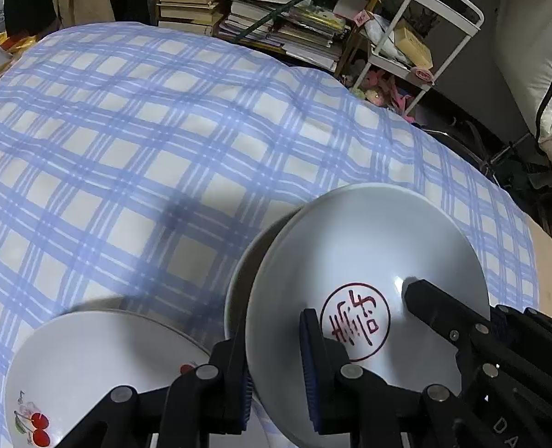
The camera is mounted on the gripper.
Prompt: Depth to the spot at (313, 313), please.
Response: In this image, the depth of the spot at (313, 313) is roughly 11.1 centimetres.

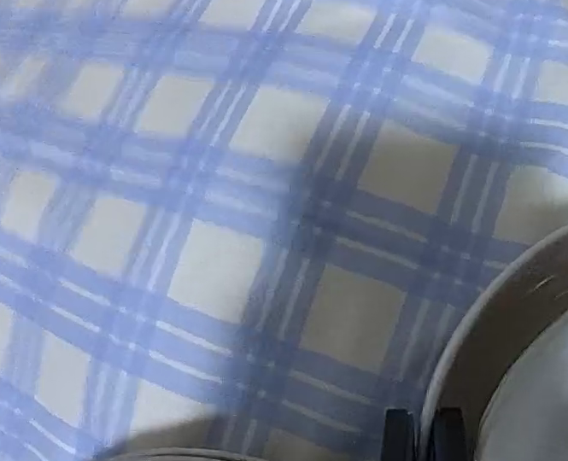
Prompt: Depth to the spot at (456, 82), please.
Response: In this image, the depth of the spot at (456, 82) is roughly 19.0 centimetres.

